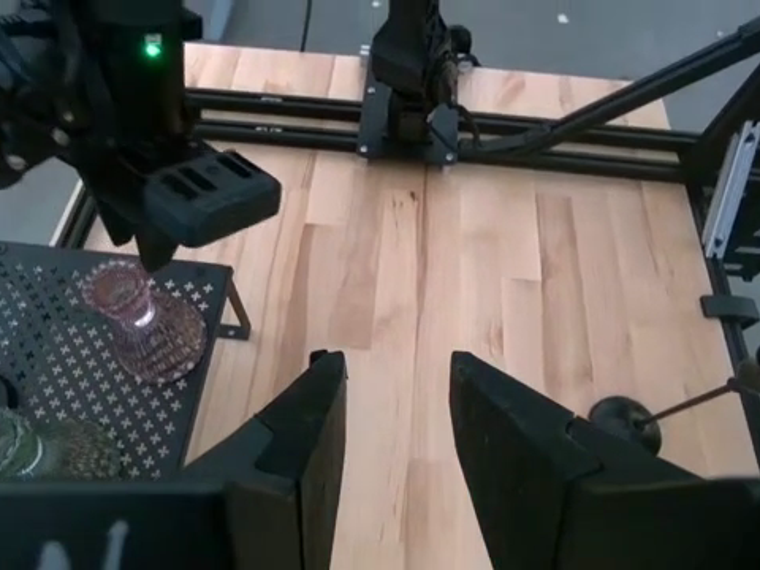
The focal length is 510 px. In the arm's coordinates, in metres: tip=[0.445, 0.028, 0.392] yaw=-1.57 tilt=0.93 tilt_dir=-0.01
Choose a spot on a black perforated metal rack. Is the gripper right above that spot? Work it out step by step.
Black perforated metal rack: pixel (18, 330)
Going straight down, the gripper lands at: (362, 563)
Error right in the image ≈ -0.269 m
Error up in the image ≈ 0.146 m
Image right, in the arm's axes = (cos(yaw), sin(yaw)) = (cos(-1.57), sin(-1.57)) = (0.001, -1.000)
Image up, in the arm's axes = (-sin(yaw), cos(yaw)) = (1.000, 0.001)
Move = error right × image right + error up × image up = -0.269 × (0.001, -1.000) + 0.146 × (1.000, 0.001) = (0.146, 0.269) m
Goal = tip + move = (0.445, 0.028) + (0.146, 0.269) = (0.591, 0.297) m
Length of the move = √(0.146² + 0.269²) = 0.306 m
Lined up (within 0.02 m)? 0.306 ≥ 0.02, so no
